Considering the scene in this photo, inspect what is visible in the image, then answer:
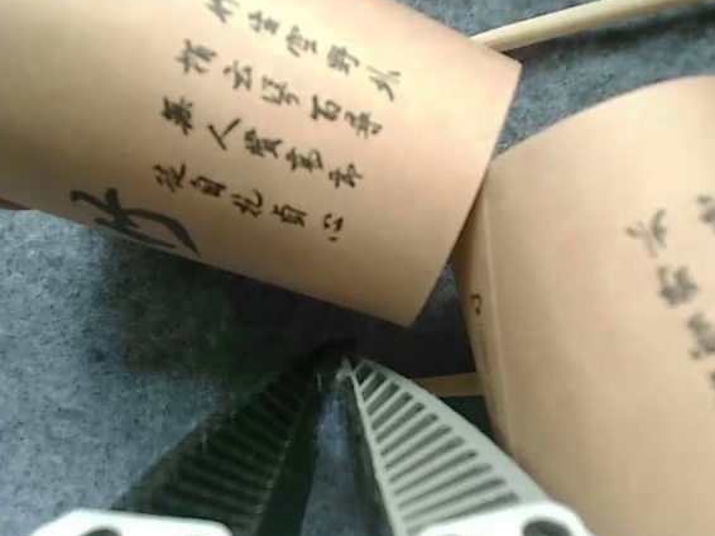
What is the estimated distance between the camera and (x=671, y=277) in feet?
0.234

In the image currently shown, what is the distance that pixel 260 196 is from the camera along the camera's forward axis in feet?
0.266

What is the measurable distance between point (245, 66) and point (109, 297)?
0.092 m

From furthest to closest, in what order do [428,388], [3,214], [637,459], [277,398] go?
1. [3,214]
2. [428,388]
3. [277,398]
4. [637,459]

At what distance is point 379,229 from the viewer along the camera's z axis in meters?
0.083

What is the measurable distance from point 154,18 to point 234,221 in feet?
0.094

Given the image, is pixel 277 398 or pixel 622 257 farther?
pixel 277 398

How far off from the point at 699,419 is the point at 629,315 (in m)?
0.014

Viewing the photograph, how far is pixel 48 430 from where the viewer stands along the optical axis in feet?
0.478

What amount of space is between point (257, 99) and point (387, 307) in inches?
1.49

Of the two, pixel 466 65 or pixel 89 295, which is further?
pixel 89 295

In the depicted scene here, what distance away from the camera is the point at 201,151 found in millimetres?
79

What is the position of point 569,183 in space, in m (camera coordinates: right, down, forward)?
(0.029, -0.012, 0.079)

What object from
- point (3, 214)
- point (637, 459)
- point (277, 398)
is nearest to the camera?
point (637, 459)

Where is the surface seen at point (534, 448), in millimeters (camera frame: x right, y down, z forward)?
(25, 25, 81)

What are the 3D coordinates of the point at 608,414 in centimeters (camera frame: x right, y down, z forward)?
(3.1, 1.8, 7.2)

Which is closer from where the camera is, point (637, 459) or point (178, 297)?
point (637, 459)

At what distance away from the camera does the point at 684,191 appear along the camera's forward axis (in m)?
0.074

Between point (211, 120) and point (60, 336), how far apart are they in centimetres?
9.8

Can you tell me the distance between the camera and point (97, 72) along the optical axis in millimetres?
76

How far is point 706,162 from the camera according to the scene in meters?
0.075

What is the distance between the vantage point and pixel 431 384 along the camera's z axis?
13.1 centimetres

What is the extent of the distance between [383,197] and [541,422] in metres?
0.038
